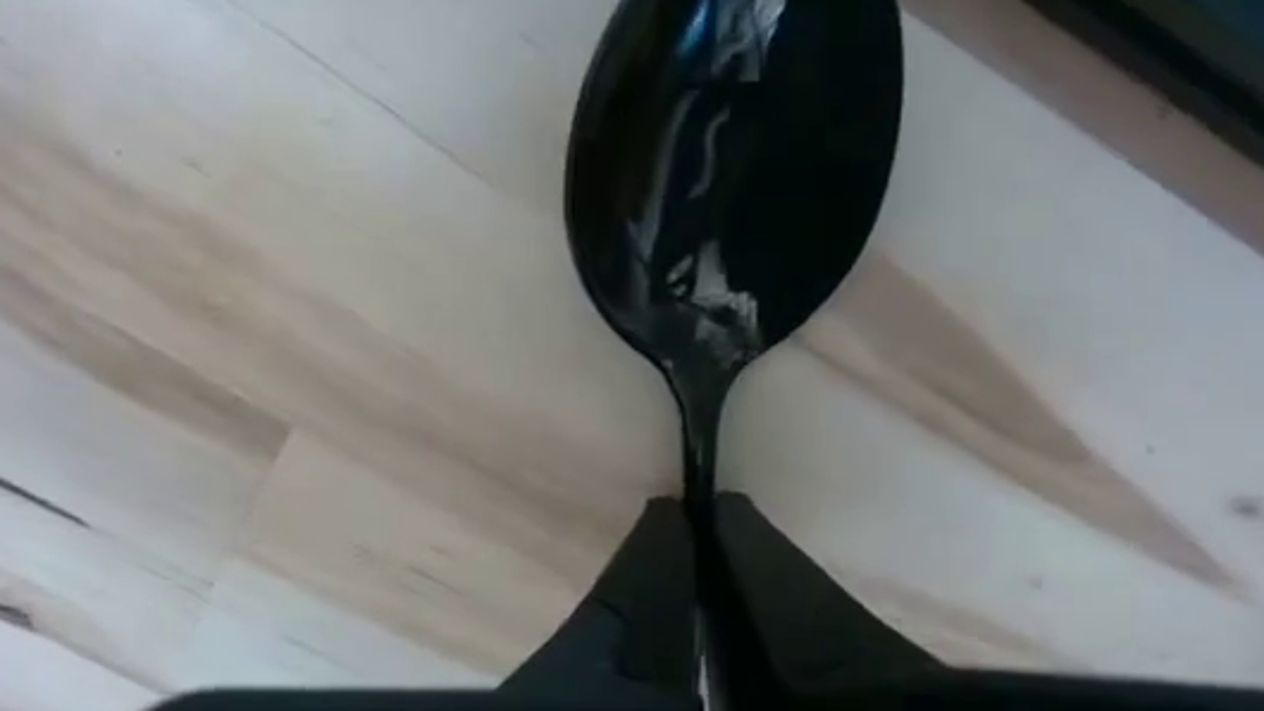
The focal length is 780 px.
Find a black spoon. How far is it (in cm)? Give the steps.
Location: (742, 96)
Opposite edges: (566, 209), (849, 265)
Span in pixels = √((849 - 566)² + (265 - 209)²) = 288 px
Actual span ≈ 3.4 cm
Depth = focal length × actual span / span in pixels = 780 × 3.4 / 288 = 9.2 cm
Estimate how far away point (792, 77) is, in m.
0.085
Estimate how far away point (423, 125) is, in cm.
8.9
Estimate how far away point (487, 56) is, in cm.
8.6
